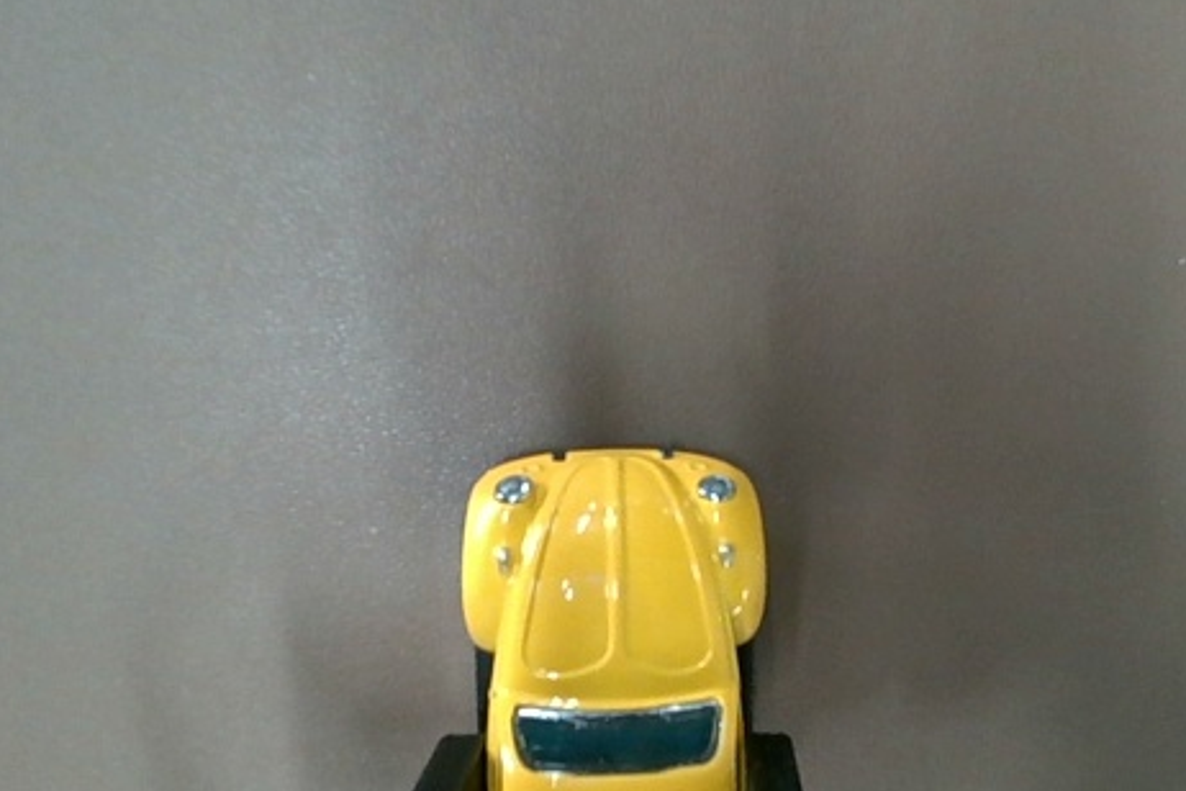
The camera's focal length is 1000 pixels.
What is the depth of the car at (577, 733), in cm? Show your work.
Physical size ≈ 3.6 cm
Endpoints: (486, 733), (745, 733)
Size in pixels = 745 - 486 = 259 px
Distance = focal length · physical size / size in pixels = 1000 · 3.6 / 259 = 13.9 cm
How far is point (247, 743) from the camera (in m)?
0.163
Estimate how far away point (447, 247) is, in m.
0.160
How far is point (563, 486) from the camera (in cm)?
14.7
